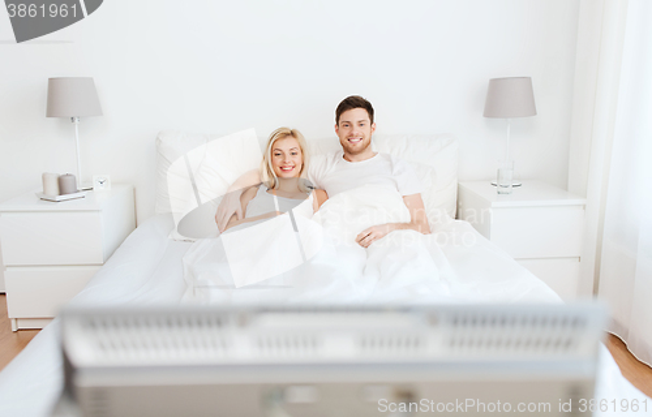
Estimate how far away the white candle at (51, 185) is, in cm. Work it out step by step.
Edge pixels: (50, 172), (50, 196)
Physical size ~ 11.1 cm
Apparent size = 196 - 172 = 24 px
Focal length ~ 500 px
Distance = focal length * physical size / apparent size = 500 * 11.1 / 24 = 231.2 cm
